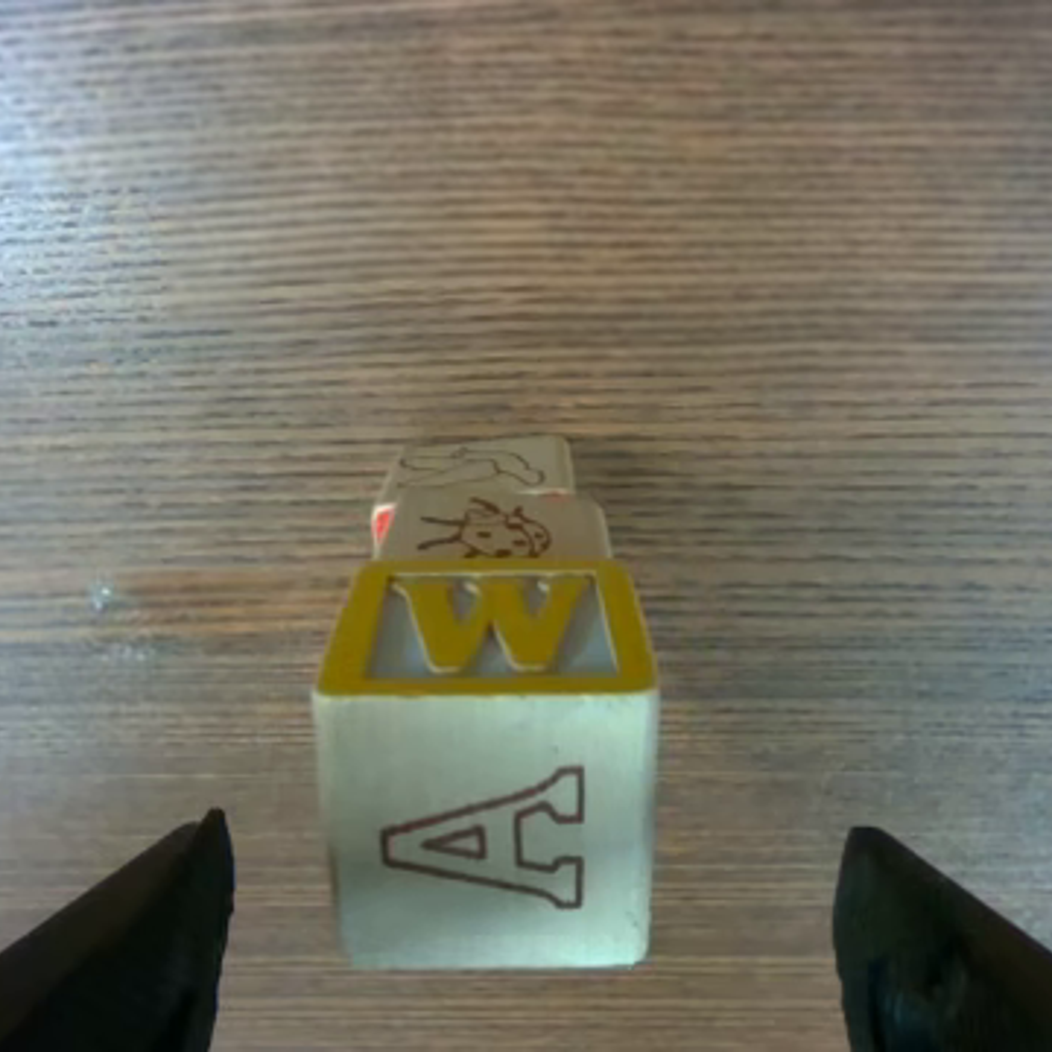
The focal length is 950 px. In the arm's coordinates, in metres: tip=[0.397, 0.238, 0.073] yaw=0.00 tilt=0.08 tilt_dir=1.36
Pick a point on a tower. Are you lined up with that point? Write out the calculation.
Tower: at (480, 775)
Spot straight below the gripper: (530, 870)
Error right in the image ≈ -0.004 m
Error up in the image ≈ 0.016 m
Image right, in the arm's axes = (cos(yaw), sin(yaw)) = (cos(0.00), sin(0.00)) = (1.000, 0.000)
Image up, in the arm's axes = (-sin(yaw), cos(yaw)) = (0.000, 1.000)
Move = error right · image right + error up · image up = -0.004 · (1.000, 0.000) + 0.016 · (0.000, 1.000) = (-0.004, 0.016) m
Target = tip + move = (0.397, 0.238) + (-0.004, 0.016) = (0.393, 0.254) m
Distance to move = √((-0.004)² + 0.016²) = 0.016 m
Lined up (within 0.02 m)? 0.016 < 0.02, so yes
